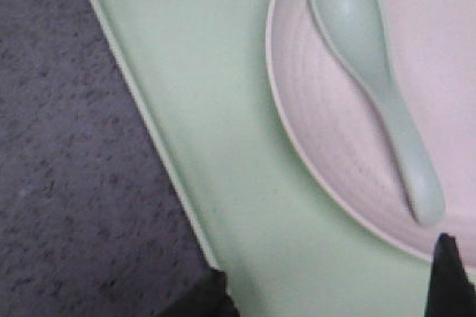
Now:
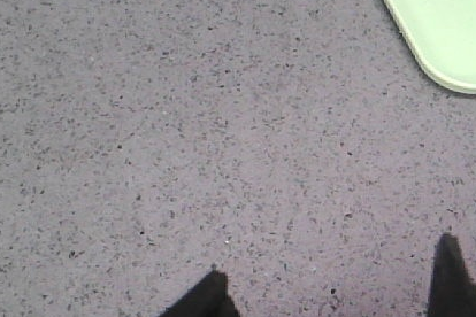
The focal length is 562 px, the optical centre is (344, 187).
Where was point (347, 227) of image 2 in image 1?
out of view
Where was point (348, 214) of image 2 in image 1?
out of view
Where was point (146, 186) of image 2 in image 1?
out of view
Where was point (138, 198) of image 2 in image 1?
out of view
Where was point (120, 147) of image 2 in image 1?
out of view
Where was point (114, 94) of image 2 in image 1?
out of view
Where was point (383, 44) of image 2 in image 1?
out of view
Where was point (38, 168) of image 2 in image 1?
out of view
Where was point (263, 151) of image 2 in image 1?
out of view
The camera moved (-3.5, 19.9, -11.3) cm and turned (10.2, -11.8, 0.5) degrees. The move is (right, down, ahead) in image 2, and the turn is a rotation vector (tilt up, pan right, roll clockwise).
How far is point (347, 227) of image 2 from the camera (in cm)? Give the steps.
In image 1: out of view, so can't triangulate
Depth ≈ 29.4 cm
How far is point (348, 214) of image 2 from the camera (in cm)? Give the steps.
In image 1: out of view, so can't triangulate
Depth ≈ 29.8 cm
